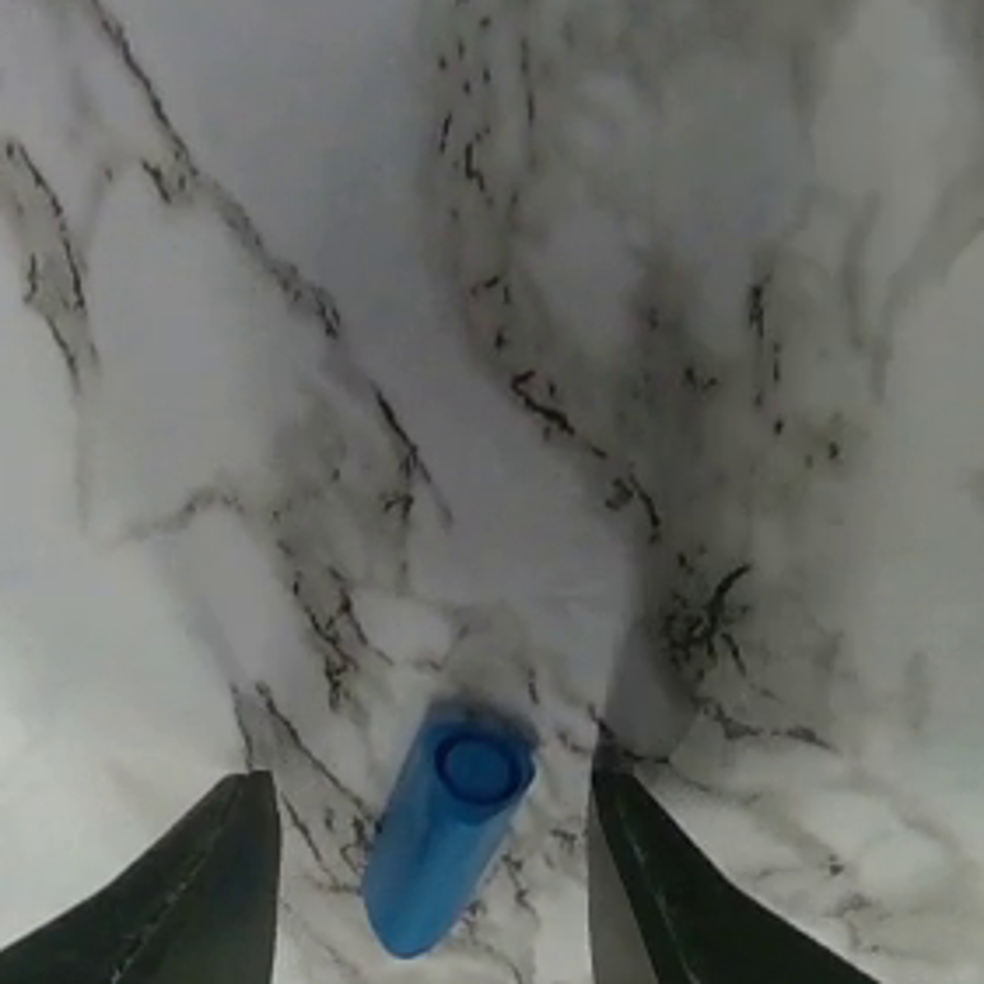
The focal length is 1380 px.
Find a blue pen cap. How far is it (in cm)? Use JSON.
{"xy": [467, 772], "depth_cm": 14.1}
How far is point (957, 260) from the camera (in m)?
0.097
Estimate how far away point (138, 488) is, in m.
0.127
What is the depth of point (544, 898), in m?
0.166
